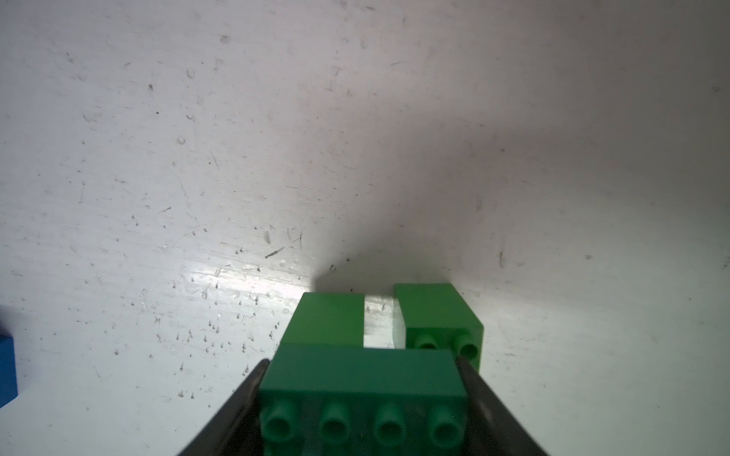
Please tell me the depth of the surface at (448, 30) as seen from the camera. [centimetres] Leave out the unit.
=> 11.5
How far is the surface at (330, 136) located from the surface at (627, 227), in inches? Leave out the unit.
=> 6.3
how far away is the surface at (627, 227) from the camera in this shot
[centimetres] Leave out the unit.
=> 13.4
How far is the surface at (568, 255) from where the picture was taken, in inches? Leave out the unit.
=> 5.4
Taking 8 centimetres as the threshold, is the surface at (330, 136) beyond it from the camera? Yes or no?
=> yes
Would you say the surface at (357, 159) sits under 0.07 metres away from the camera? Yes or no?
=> no
